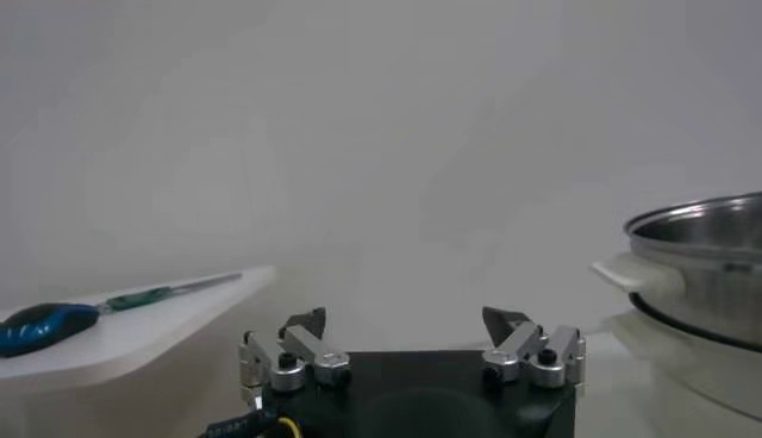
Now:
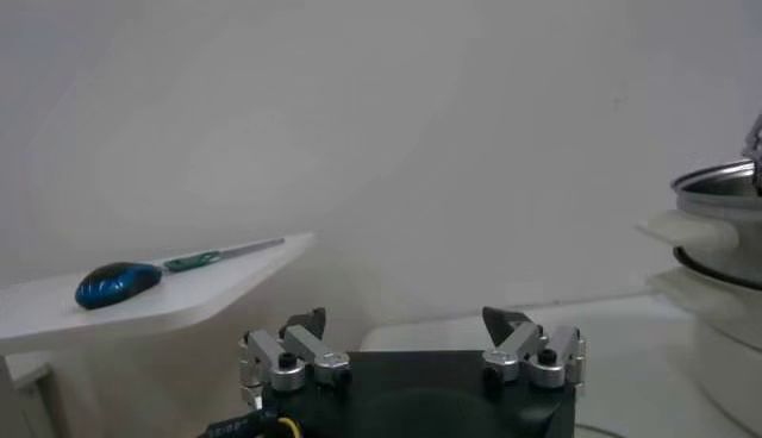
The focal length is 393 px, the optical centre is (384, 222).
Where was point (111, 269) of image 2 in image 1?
[36, 311]
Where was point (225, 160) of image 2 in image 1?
[184, 190]
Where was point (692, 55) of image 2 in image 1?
[644, 99]
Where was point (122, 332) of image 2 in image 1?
[35, 386]
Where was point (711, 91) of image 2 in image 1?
[662, 133]
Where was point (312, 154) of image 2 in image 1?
[274, 186]
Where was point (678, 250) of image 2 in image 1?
[633, 296]
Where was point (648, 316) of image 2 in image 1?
[610, 354]
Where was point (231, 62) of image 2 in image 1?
[193, 92]
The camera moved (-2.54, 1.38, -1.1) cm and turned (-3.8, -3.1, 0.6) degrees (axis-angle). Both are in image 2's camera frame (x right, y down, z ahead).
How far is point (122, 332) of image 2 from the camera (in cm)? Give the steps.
Same point in image 1: (35, 386)
Lens distortion: small
Without the rotation = (35, 386) rotated by (3.8, 3.1, -0.6) degrees = (81, 353)
Disparity in x = 81 − 122 = -41 px
Pixels from centre = 81 − 384 = -303 px
Depth = (focal length × move right − pixels from centre × move ahead) ÷ disparity = (393 × (-2.54) − (-303) × (-1.1)) ÷ (-41) = (-998.22 − 333.3) ÷ (-41) = -1331.52 ÷ (-41) = 32.5 cm
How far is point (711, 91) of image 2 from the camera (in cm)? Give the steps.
Same point in image 1: (662, 133)
Lens distortion: small
Without the rotation = (662, 133) rotated by (3.8, 3.1, -0.6) degrees = (700, 98)
Disparity in x = 700 − 711 = -11 px
Pixels from centre = 700 − 384 = 316 px
Depth = (focal length × move right − pixels from centre × move ahead) ÷ disparity = (393 × (-2.54) − 316 × (-1.1)) ÷ (-11) = (-998.22 − (-347.6)) ÷ (-11) = -650.62 ÷ (-11) = 59.1 cm
